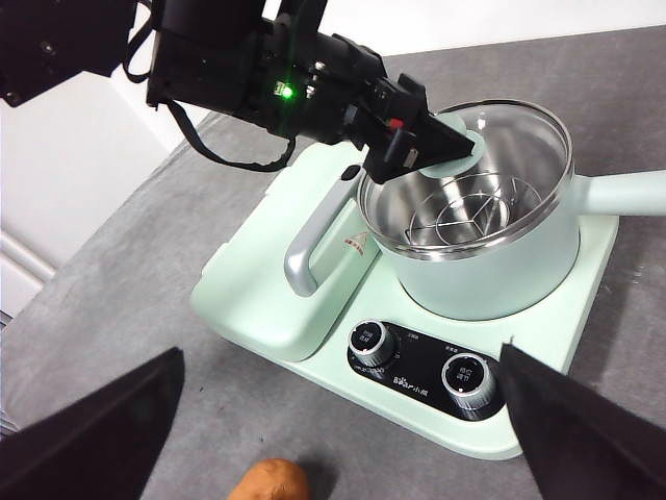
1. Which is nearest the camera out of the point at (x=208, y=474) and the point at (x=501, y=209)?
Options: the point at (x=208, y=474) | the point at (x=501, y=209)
the point at (x=501, y=209)
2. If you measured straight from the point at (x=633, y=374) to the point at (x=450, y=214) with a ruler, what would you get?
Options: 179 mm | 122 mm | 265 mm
179 mm
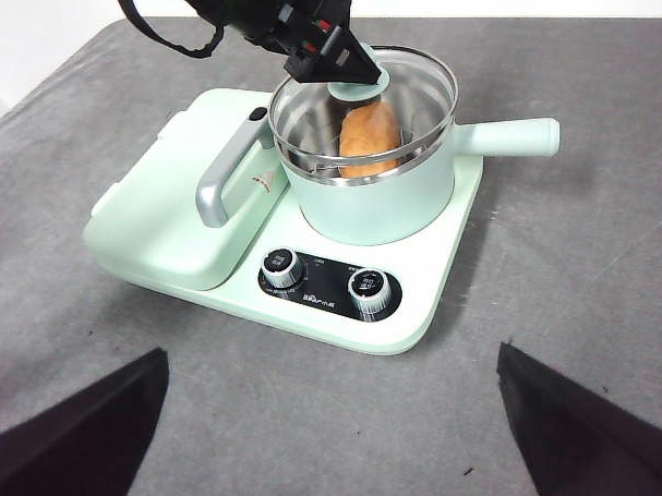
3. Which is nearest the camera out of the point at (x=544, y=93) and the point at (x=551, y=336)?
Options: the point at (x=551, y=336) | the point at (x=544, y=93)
the point at (x=551, y=336)
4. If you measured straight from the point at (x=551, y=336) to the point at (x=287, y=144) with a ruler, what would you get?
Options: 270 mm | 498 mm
270 mm
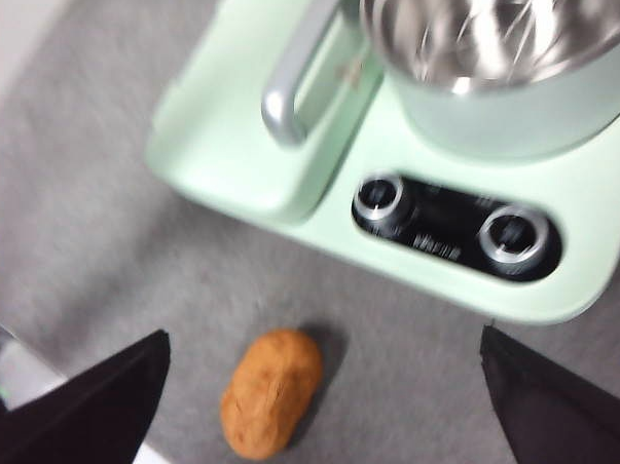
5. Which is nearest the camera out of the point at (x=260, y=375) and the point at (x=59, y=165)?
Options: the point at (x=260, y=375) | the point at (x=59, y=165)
the point at (x=260, y=375)
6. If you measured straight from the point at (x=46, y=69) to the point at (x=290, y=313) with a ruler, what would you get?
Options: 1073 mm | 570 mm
570 mm
